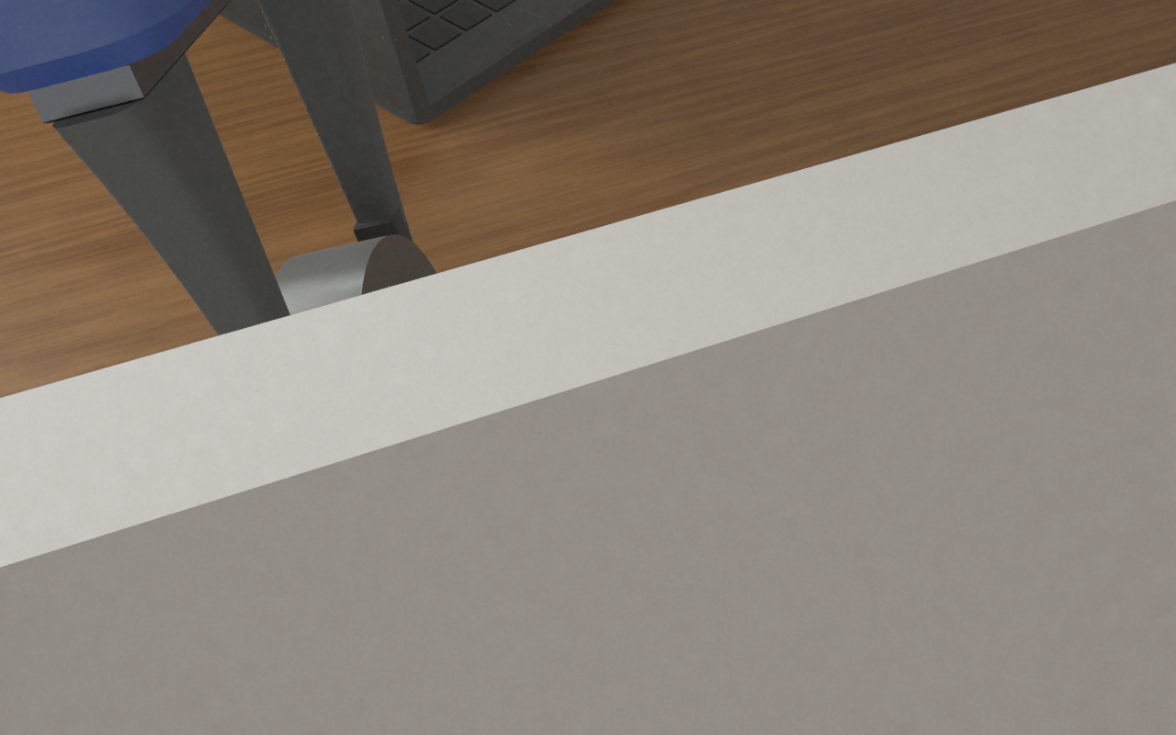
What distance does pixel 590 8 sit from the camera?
765 mm

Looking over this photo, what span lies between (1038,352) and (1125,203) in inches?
0.75

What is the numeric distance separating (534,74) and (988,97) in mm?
192

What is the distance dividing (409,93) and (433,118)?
0.89 inches

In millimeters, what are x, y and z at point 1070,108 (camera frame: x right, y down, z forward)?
(54, -29, 192)

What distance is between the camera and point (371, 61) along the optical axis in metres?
0.696

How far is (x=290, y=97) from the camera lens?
0.729m

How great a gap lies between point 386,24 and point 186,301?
0.131m

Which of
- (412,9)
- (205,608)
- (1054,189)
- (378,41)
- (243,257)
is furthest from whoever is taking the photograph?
(412,9)

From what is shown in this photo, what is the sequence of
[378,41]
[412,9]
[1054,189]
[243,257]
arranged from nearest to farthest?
[1054,189]
[243,257]
[378,41]
[412,9]

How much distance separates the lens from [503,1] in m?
0.756

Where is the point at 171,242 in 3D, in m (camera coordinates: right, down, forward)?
(-0.064, -0.019, 0.265)

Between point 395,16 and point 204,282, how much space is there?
41.3 centimetres

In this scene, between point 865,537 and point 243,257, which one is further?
point 243,257

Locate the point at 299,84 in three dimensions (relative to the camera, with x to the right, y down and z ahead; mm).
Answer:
(-55, -54, 329)

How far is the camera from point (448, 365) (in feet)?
0.537

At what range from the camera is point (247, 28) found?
29.84 inches

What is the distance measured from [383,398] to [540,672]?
1.80 inches

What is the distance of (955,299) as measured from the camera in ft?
0.579

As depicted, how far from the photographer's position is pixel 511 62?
0.738 metres

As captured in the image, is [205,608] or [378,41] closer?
[205,608]

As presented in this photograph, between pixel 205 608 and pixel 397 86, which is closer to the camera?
pixel 205 608

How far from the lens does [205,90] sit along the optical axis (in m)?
0.732
